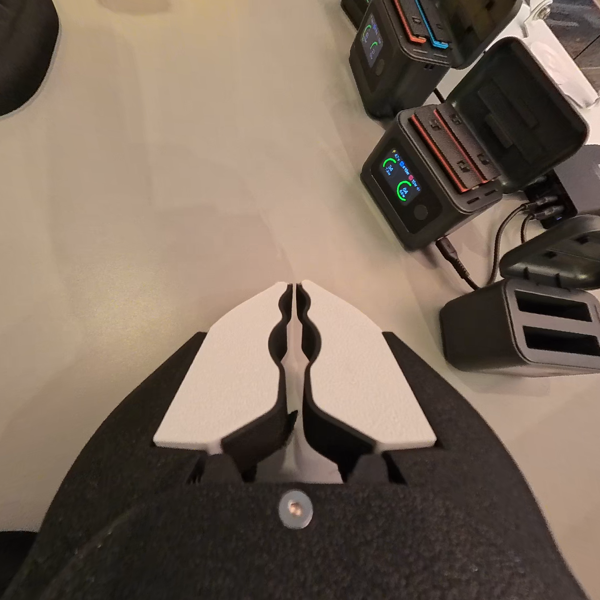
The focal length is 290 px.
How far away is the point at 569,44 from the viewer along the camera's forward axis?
87.48 inches

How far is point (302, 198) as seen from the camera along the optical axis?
7.78 inches

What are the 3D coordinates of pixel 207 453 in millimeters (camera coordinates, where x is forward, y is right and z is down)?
(62, -20, 33)

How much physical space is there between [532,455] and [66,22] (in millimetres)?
404

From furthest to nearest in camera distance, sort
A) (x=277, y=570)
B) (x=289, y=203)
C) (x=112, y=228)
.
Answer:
(x=289, y=203) → (x=112, y=228) → (x=277, y=570)

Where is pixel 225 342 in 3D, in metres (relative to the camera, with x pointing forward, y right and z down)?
(0.091, -0.023, 0.013)

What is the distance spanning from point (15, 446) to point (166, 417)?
101 millimetres

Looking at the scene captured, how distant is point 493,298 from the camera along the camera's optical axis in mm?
161

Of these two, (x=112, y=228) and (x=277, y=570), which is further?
(x=112, y=228)

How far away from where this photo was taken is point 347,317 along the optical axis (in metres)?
0.103

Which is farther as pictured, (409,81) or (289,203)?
(409,81)

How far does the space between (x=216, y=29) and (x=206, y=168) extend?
12.9cm

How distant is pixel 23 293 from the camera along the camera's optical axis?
0.133 meters

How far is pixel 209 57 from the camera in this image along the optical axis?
0.695ft

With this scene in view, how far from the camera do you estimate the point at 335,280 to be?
18.6 centimetres

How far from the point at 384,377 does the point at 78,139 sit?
7.99 inches

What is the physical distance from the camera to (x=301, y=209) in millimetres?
195

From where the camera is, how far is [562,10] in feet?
7.855

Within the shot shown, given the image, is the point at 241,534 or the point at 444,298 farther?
the point at 444,298

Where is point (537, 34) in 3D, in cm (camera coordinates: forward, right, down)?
(37.8, 30.0, -33.6)

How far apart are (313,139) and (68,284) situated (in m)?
0.183

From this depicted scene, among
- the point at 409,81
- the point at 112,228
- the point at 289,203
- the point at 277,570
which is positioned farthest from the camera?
the point at 409,81
